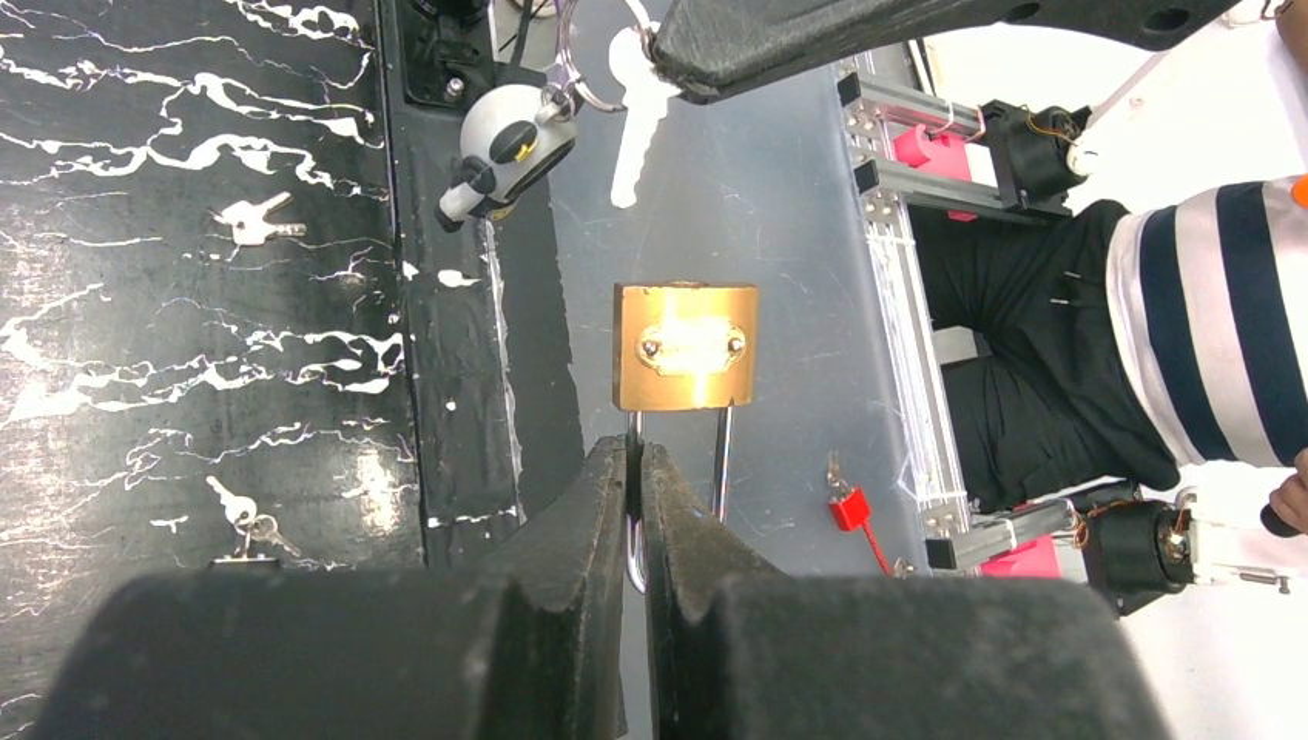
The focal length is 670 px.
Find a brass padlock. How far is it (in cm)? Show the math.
Location: (684, 322)
Edges: (614, 346), (755, 346)
Apparent span = 755 - 614 = 141 px
Actual span ≈ 2.9 cm
Distance from the camera = focal length * actual span / apparent span = 670 * 2.9 / 141 = 13.8 cm
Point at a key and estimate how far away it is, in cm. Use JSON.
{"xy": [647, 96], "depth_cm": 11.7}
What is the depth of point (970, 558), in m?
0.690
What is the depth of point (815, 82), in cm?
74.7
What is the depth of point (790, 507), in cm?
59.8
